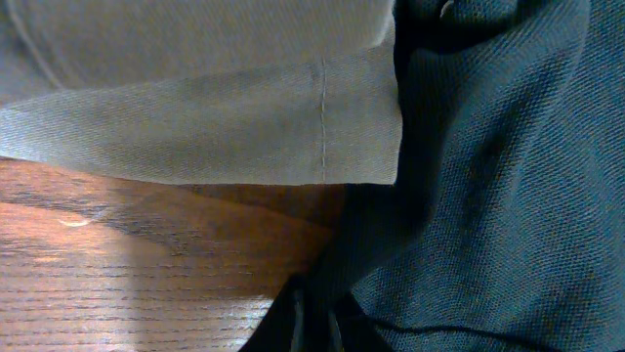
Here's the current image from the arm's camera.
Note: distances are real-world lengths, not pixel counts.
How far is point (472, 86) from point (570, 284)? -> Around 83 mm.
What distance is point (29, 310) from the camera at? -> Around 89 mm.
Checking: how far is point (453, 306) from my camera right now? -> Around 101 mm.
Verify: point (604, 66) has smaller depth from the camera than point (570, 284). Yes or no? -> Yes.
What's the camera depth reading for point (567, 327)? -> Around 109 mm.
What's the z-distance of point (472, 86) from the camera? -> Around 74 mm.
Estimate the real-world distance between point (604, 66) and point (101, 331). -> Around 162 mm.
